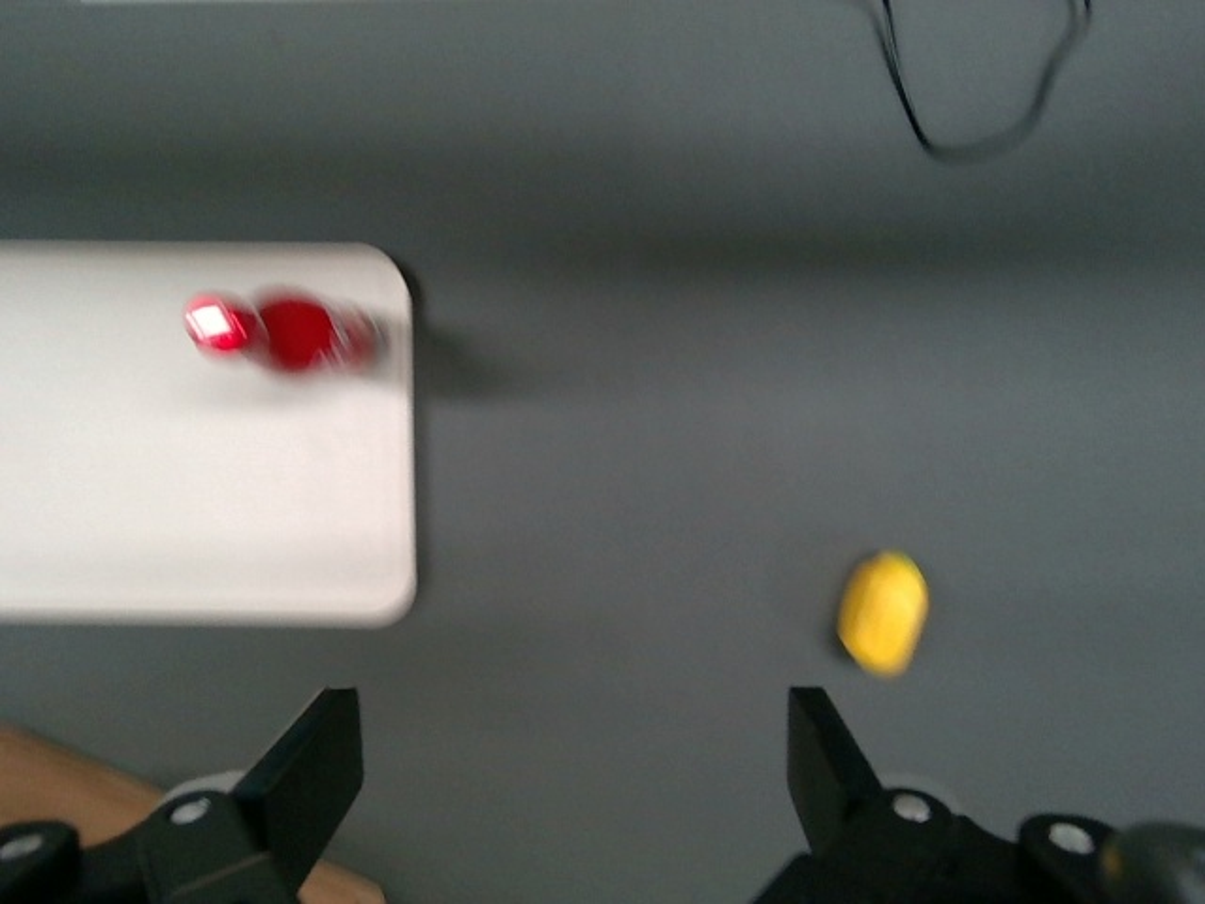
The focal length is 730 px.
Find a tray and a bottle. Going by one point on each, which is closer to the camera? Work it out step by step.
Tray: at (187, 492), depth ~ 52.2 cm
Bottle: at (285, 332), depth ~ 40.0 cm
Compare the depths: 40.0 < 52.2
Answer: bottle
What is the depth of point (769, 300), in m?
0.52
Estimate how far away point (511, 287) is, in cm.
51.5
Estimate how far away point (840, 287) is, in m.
0.52
